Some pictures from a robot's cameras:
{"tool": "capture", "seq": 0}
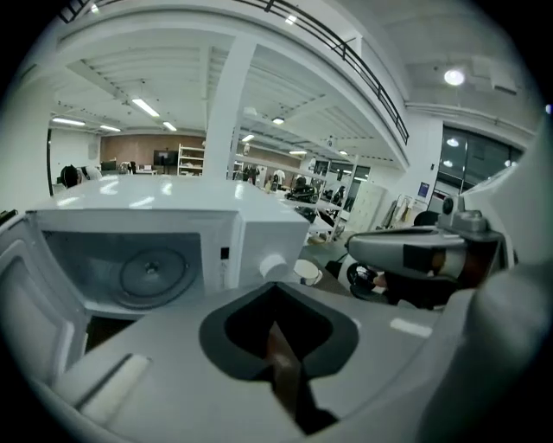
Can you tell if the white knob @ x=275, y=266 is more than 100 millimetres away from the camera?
Yes
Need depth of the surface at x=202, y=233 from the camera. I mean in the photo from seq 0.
Approximately 145 millimetres
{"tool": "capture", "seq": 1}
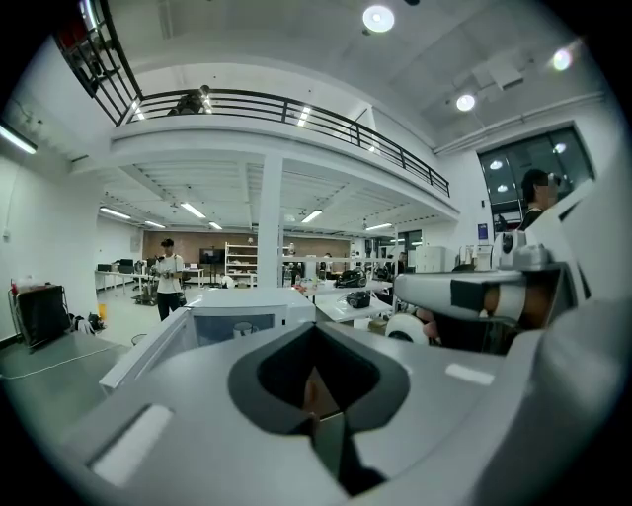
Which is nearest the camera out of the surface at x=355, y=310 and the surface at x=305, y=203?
The surface at x=355, y=310
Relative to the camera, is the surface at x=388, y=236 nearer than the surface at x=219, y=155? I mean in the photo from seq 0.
Yes
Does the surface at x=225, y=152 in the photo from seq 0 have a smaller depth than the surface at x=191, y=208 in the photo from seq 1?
Yes
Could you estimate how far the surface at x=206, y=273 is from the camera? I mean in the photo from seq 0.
Approximately 173 millimetres
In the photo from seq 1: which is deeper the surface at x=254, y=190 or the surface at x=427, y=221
The surface at x=427, y=221
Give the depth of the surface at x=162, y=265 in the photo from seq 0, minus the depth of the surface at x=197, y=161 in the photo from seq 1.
-1377 millimetres
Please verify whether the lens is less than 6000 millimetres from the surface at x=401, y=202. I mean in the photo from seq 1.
Yes
